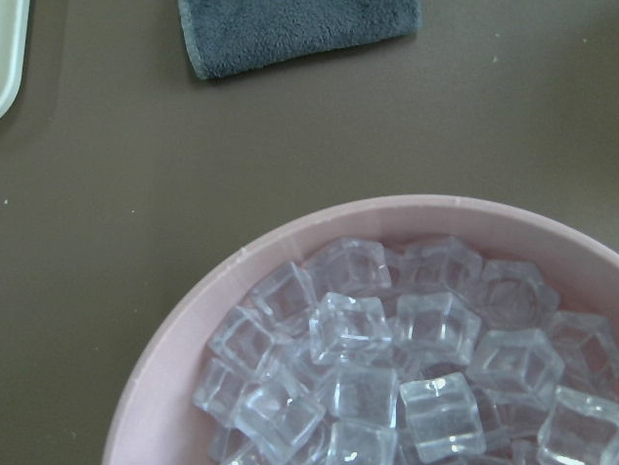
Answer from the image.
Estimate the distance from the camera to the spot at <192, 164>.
Estimated at 0.249 metres.
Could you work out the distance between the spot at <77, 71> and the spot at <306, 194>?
Somewhere around 0.150 metres.
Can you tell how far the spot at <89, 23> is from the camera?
I'd say 0.259 metres.
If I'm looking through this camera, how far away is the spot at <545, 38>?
Approximately 0.237 metres.
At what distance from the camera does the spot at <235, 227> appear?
Around 0.245 metres.
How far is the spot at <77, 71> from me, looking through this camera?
I'd say 0.258 metres.
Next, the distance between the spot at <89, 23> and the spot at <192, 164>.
approx 0.104 metres
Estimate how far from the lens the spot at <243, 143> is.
Depth: 0.247 metres.
